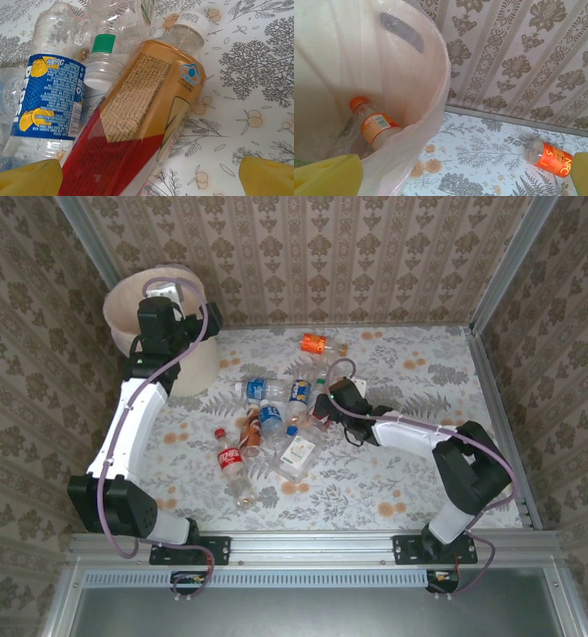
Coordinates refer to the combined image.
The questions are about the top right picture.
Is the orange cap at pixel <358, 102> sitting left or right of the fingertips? left
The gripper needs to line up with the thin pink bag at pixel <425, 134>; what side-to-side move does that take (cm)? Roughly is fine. 3 centimeters left
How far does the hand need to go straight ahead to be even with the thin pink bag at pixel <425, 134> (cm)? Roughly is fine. 6 centimeters
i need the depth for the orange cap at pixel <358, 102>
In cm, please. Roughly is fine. 40 centimeters
